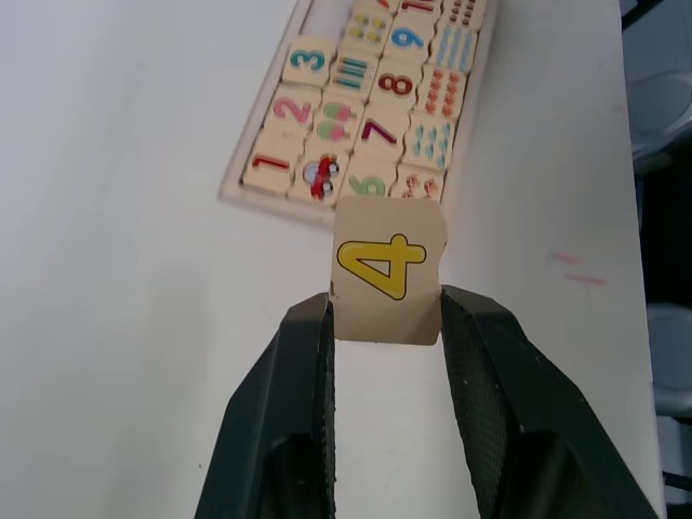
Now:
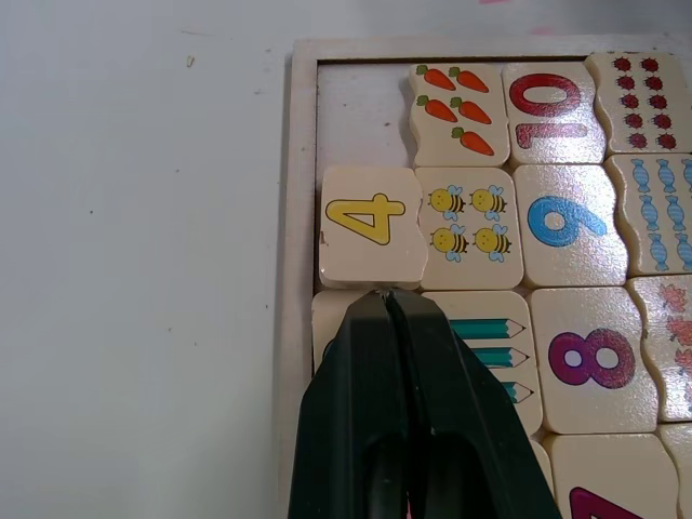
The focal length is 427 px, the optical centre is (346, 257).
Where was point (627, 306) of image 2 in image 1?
[418, 72]
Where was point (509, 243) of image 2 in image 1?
[380, 39]
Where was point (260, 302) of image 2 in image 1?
[275, 35]
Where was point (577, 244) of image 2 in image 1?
[408, 47]
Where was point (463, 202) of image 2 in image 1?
[368, 21]
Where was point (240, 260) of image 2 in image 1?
[272, 20]
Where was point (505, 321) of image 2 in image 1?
[366, 63]
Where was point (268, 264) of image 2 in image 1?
[282, 24]
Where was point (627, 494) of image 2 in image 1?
[388, 125]
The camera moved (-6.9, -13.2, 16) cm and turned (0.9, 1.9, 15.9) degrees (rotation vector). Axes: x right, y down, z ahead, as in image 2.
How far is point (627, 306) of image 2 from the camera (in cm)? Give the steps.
In image 1: (418, 72)
Lens distortion: small
Corrected for the turn = (418, 72) rotated by (-0.9, -1.9, -15.9) degrees = (351, 70)
Parallax in x = 351 - 627 = -276 px
Pixels from centre = 351 - 346 = 5 px
Depth = (focal length * move right - pixels from centre * move ahead) / parallax = (427 * (-6.9) - 5 * 16) / (-276) = (-2946.3 - 80) / (-276) = -3026.3 / (-276) = 11.0 cm
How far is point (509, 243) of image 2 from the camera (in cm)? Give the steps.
In image 1: (380, 39)
Lens distortion: small
Corrected for the turn = (380, 39) rotated by (-0.9, -1.9, -15.9) degrees = (306, 48)
Parallax in x = 306 - 509 = -203 px
Pixels from centre = 306 - 346 = -40 px
Depth = (focal length * move right - pixels from centre * move ahead) / parallax = (427 * (-6.9) - (-40) * 16) / (-203) = (-2946.3 - (-640)) / (-203) = -2306.3 / (-203) = 11.4 cm
